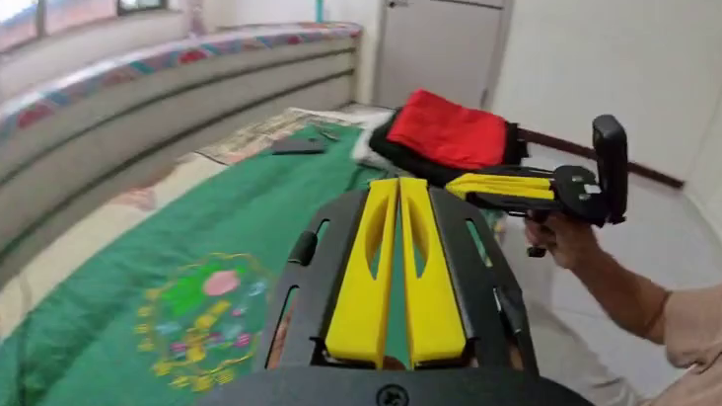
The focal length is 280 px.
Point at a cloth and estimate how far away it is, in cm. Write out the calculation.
Pixel: (446, 133)
Opposite edges: (396, 114), (504, 153)
Span in pixels = √((504 - 396)² + (153 - 114)²) = 115 px
True span ≈ 29.7 cm
Depth = focal length × true span / span in pixels = 280 × 29.7 / 115 = 72.3 cm
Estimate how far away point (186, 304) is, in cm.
33.7
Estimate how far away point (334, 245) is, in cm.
8.7
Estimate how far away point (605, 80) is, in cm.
174.1
